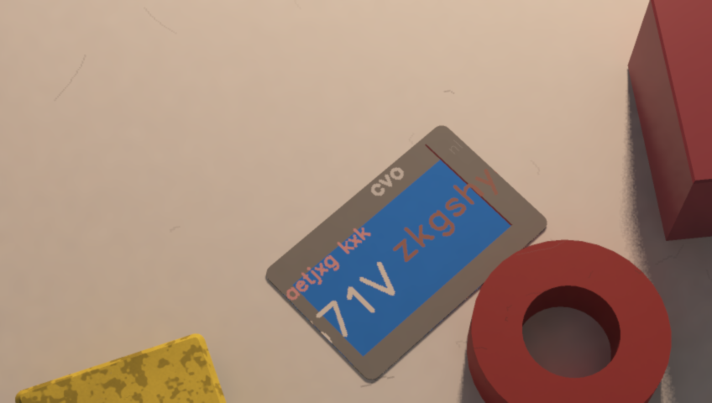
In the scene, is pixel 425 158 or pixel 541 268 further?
pixel 425 158

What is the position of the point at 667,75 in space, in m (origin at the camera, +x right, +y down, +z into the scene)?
(0.103, -0.042, 0.526)

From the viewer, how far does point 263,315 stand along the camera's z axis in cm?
53.6

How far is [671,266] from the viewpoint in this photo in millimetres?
546

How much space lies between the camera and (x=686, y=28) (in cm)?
53.3

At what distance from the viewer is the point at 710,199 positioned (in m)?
0.52

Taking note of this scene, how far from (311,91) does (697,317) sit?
0.517ft

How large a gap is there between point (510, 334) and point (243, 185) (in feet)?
0.36

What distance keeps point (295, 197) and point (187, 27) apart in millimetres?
80

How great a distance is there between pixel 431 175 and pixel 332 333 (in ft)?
0.23

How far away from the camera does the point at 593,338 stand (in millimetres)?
534

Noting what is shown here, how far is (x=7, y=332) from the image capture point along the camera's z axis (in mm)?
532

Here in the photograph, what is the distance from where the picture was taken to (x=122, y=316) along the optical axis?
53.5 centimetres

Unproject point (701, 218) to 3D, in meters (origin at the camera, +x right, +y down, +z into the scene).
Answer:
(0.116, 0.006, 0.535)

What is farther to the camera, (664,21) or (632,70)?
(632,70)

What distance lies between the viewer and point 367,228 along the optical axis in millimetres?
549
